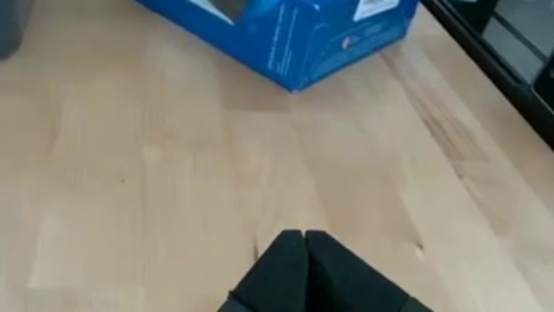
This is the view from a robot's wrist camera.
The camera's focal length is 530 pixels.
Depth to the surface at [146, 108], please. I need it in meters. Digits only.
0.326
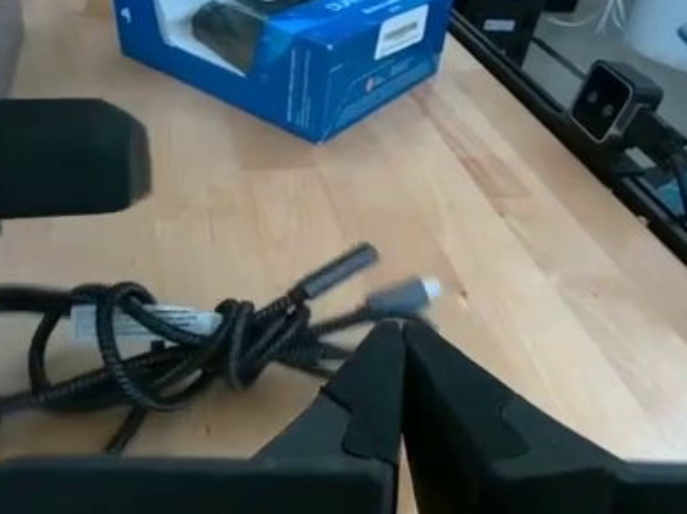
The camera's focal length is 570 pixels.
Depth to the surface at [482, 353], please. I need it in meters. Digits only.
0.254
